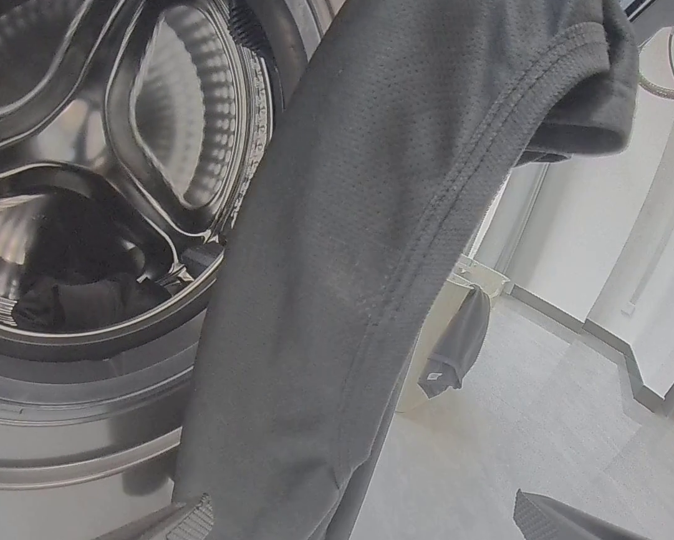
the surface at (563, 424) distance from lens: 82 cm
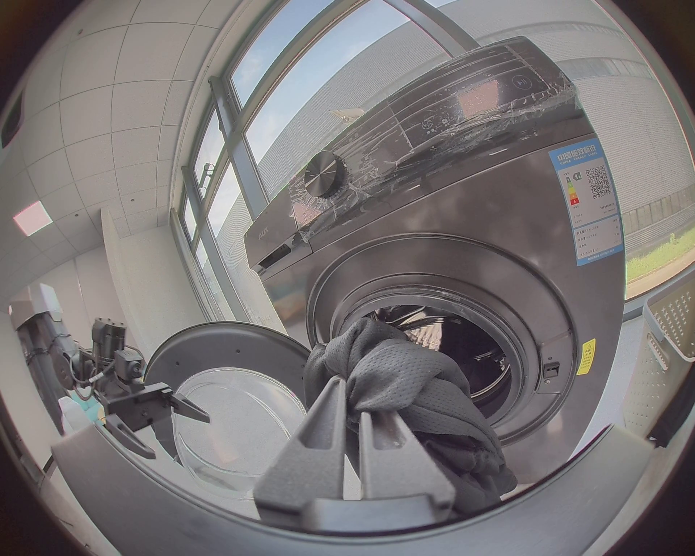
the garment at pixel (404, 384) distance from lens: 7 cm
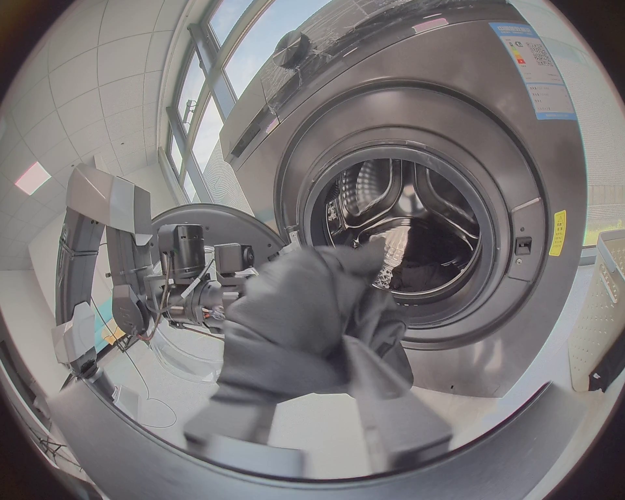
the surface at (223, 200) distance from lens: 192 cm
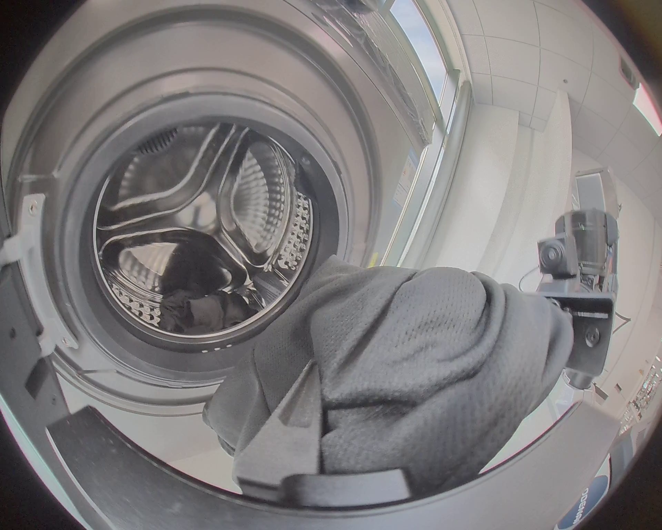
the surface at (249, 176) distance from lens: 39 cm
